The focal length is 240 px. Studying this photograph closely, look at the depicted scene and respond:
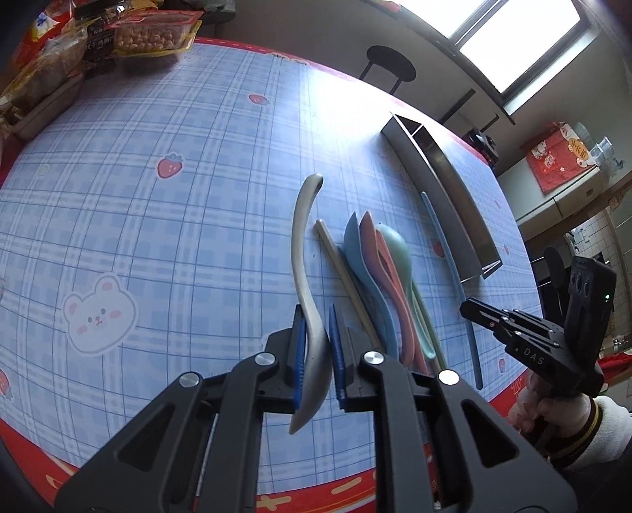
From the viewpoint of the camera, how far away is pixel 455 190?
35.2cm

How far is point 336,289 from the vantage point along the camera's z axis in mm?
209

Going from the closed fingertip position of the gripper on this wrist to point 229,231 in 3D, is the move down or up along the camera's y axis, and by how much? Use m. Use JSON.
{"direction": "up", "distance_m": 0.053}

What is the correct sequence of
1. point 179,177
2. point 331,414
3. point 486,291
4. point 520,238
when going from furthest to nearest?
point 520,238, point 486,291, point 179,177, point 331,414

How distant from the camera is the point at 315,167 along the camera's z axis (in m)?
0.258

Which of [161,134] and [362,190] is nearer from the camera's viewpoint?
[161,134]

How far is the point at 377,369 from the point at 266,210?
172 mm

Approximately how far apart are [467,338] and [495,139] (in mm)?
1922

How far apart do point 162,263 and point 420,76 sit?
1.487m

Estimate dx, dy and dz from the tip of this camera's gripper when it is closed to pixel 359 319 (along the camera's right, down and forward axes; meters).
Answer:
(0.038, 0.023, 0.075)

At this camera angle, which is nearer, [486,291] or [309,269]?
[309,269]

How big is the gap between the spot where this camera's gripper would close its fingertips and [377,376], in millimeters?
66

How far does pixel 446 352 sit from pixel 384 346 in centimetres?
10.4

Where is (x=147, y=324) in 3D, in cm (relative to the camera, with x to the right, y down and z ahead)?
(-11.6, 4.9, 13.3)

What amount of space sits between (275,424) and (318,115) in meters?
0.359

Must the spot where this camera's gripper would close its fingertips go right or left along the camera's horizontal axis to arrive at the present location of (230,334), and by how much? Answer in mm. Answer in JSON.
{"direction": "left", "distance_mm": 60}

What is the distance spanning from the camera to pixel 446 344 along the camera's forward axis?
0.788ft

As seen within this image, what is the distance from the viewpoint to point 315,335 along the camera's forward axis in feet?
0.318

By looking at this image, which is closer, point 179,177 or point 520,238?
point 179,177

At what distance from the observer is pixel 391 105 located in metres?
0.448

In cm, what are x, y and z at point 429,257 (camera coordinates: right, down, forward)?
(14.1, 0.5, 28.2)

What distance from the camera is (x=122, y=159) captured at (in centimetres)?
16.4

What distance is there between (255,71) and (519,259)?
2.301 ft

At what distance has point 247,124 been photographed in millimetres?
243

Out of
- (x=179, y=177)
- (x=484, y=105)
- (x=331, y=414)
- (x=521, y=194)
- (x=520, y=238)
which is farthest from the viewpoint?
(x=521, y=194)

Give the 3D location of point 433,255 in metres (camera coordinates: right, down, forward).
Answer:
(0.150, 0.003, 0.287)

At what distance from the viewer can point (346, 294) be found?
0.211m
